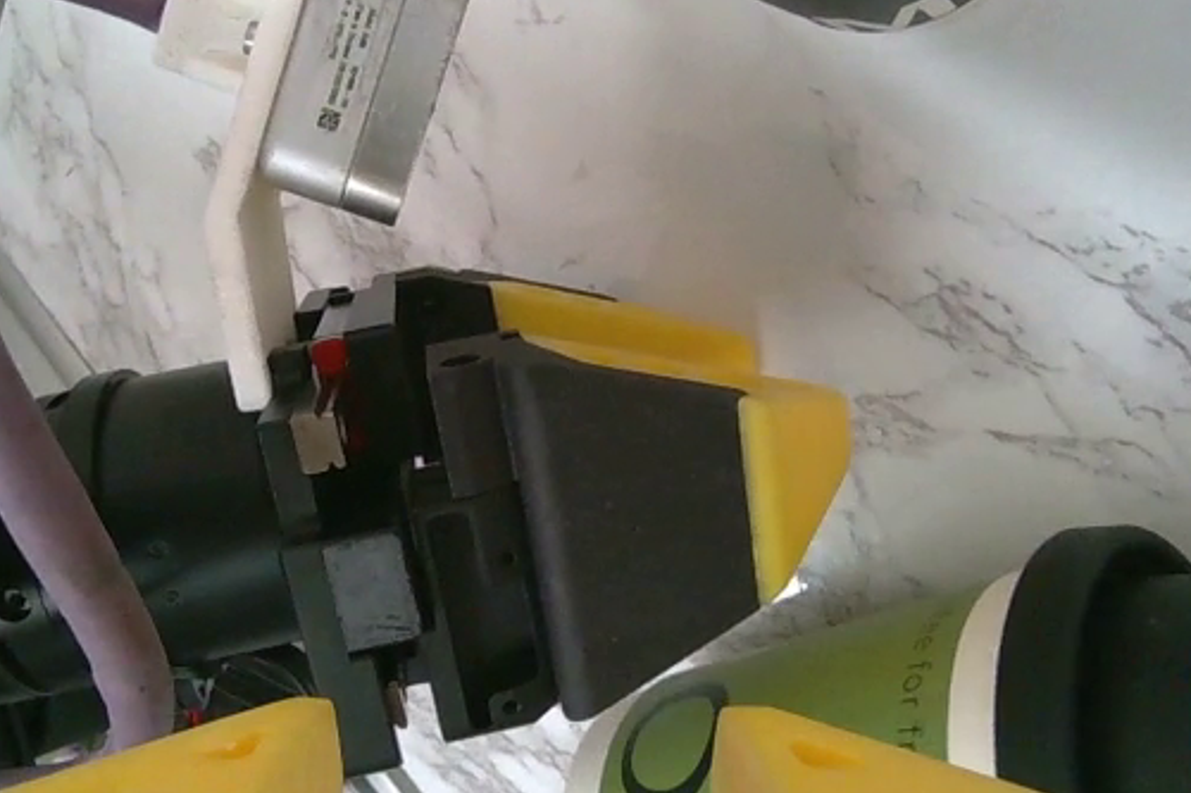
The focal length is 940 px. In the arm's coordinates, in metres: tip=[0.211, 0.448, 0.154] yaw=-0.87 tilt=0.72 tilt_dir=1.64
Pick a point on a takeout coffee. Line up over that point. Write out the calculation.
Takeout coffee: at (832, 665)
Where the gripper would land: (777, 604)
Offset right in the picture ≈ 0.004 m
Offset up in the picture ≈ -0.012 m
Picture right, in the arm's axes = (cos(yaw), sin(yaw)) = (cos(-0.87), sin(-0.87)) = (0.645, -0.764)
Picture up, in the arm's axes = (-sin(yaw), cos(yaw)) = (0.764, 0.645)
Move = offset right · picture right + offset up · picture up = 0.004 · (0.645, -0.764) + (-0.012) · (0.764, 0.645) = (-0.007, -0.011) m
Goal = tip + move = (0.211, 0.448) + (-0.007, -0.011) = (0.204, 0.437) m
Length of the move = √((-0.007)² + (-0.011)²) = 0.013 m
Lined up to begin with (within 0.02 m)? 0.013 < 0.02, so yes
